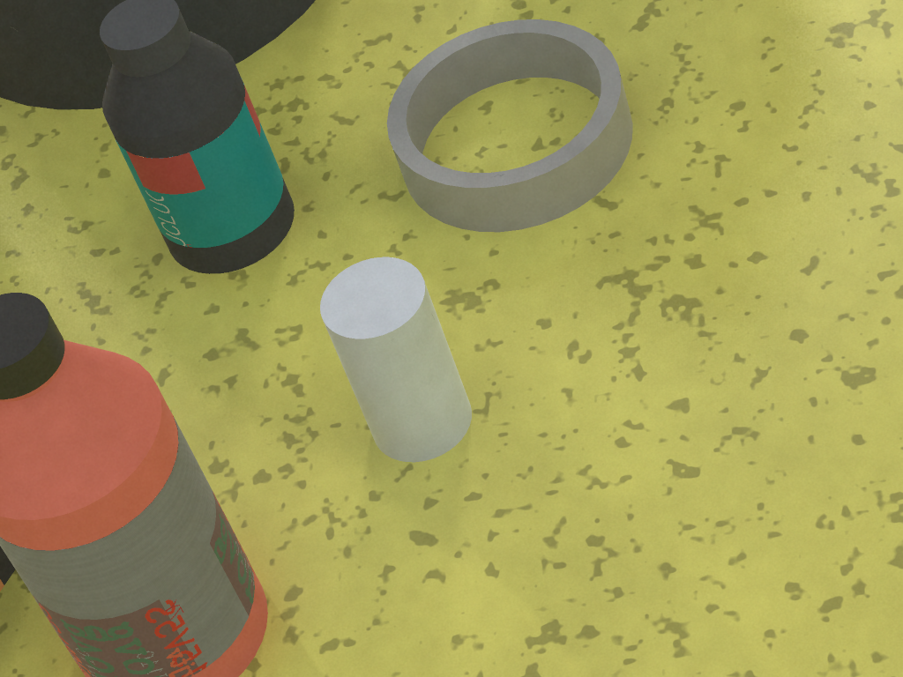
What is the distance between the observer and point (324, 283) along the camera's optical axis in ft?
2.91

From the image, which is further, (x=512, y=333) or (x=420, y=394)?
(x=512, y=333)

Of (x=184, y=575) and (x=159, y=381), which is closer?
(x=184, y=575)

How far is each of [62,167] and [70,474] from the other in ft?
0.99

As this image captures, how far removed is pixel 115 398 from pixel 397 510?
0.459 ft

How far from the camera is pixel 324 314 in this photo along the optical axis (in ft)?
2.57

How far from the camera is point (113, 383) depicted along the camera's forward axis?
70.4 centimetres

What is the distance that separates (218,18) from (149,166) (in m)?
0.12

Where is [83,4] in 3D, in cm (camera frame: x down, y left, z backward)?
(-13.4, 14.7, -94.3)

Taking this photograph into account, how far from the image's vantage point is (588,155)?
869mm

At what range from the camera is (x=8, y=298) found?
69.1 cm

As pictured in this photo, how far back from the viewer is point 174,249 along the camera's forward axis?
35.65 inches

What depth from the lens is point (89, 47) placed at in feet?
3.15

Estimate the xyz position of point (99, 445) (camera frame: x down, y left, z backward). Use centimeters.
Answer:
(3.2, 10.4, -69.4)

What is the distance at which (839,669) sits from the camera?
72.3 centimetres

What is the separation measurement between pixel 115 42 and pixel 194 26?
0.13m

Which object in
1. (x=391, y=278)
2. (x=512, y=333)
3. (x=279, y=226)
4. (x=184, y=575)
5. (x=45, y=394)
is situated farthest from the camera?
(x=279, y=226)

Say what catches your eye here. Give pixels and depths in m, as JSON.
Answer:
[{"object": "cylinder", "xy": [397, 358], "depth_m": 0.779}]
